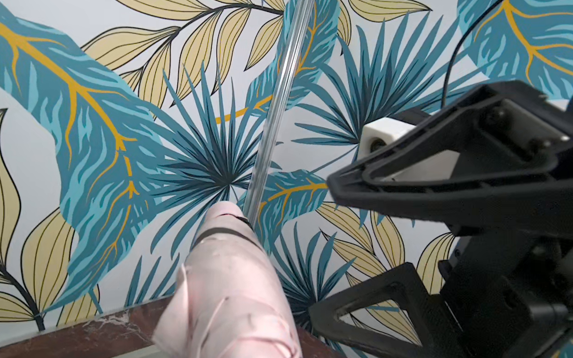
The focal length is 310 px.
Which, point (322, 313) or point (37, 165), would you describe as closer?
point (322, 313)

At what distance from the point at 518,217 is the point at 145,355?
13.76 inches

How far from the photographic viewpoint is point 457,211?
0.114m

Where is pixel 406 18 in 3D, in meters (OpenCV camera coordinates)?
(0.261, -0.337, 0.769)

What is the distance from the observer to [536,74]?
64.9 centimetres

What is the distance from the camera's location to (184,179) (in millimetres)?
702

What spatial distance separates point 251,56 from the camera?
797mm

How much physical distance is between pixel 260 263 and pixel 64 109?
499 mm

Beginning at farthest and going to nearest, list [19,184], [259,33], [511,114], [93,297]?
[259,33] > [93,297] > [19,184] > [511,114]

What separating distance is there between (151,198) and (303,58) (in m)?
0.553

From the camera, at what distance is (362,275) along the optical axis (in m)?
0.770

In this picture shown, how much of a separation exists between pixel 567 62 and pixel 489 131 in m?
0.649

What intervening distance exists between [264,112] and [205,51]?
0.273 metres

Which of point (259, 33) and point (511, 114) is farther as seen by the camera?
point (259, 33)

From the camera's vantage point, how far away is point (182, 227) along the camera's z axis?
730 mm

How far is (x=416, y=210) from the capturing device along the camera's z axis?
0.384 feet

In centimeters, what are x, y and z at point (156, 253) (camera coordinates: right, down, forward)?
(-30.4, 16.4, 67.6)

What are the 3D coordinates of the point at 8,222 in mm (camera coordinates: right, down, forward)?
(-425, 62, 407)

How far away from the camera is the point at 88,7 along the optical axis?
17.66 inches

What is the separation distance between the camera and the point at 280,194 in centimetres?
90.3

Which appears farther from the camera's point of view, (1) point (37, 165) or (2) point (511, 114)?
(1) point (37, 165)

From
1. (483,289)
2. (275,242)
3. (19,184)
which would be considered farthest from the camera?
(275,242)

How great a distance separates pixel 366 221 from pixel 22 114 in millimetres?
707
